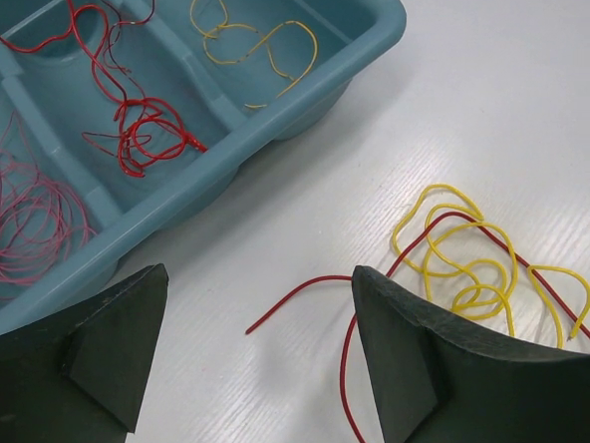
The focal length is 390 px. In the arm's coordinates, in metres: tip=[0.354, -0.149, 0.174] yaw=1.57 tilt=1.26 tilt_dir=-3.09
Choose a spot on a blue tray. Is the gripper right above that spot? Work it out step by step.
Blue tray: pixel (358, 20)
Going straight down, the gripper lands at: (297, 325)
Error right in the image ≈ 0.060 m
Error up in the image ≈ 0.215 m
Image right, in the arm's axes = (cos(yaw), sin(yaw)) = (cos(1.57), sin(1.57)) = (0.001, 1.000)
Image up, in the arm's axes = (-sin(yaw), cos(yaw)) = (-1.000, 0.001)
Move = error right · image right + error up · image up = 0.060 · (0.001, 1.000) + 0.215 · (-1.000, 0.001) = (-0.215, 0.060) m
Target = tip + move = (0.354, -0.149) + (-0.215, 0.060) = (0.139, -0.089) m
Distance to move = √((-0.215)² + 0.060²) = 0.223 m
Lined up (within 0.02 m)? 0.223 ≥ 0.02, so no
